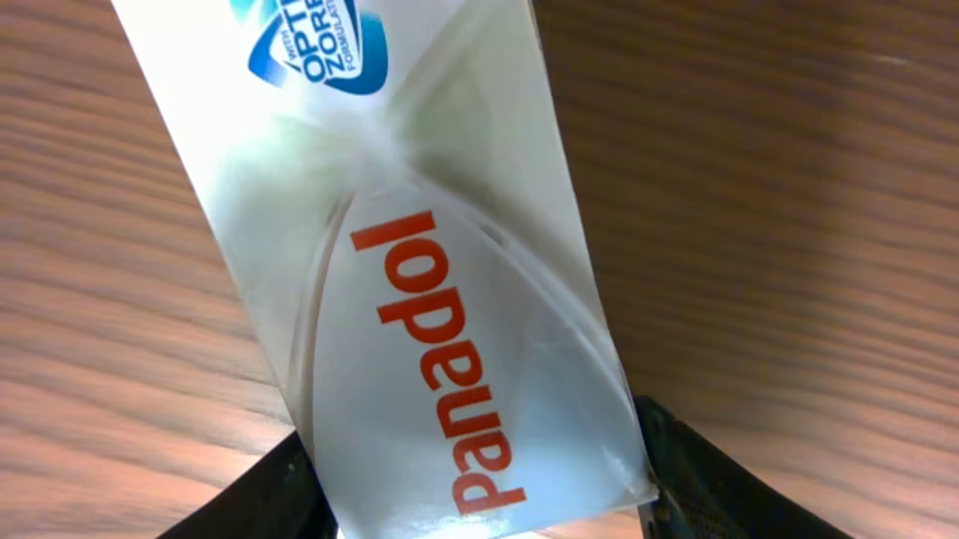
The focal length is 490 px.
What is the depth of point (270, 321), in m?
0.069
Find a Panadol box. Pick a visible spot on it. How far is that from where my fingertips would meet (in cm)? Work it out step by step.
Where the fingertips would meet: pixel (474, 446), depth ~ 9.5 cm
Panadol box: pixel (420, 300), depth ~ 6.8 cm
Forward = object depth - fingertip depth = 6.8 - 9.5 = -2.7 cm
Right of the fingertips ~ -0.7 cm
Down from the fingertips ~ -3.0 cm
Distance = sqrt(forward**2 + right**2 + down**2) = sqrt((-2.7)**2 + (-0.7)**2 + (-3.0)**2) = 4.1 cm
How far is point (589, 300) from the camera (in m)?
0.070
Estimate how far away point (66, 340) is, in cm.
9.2
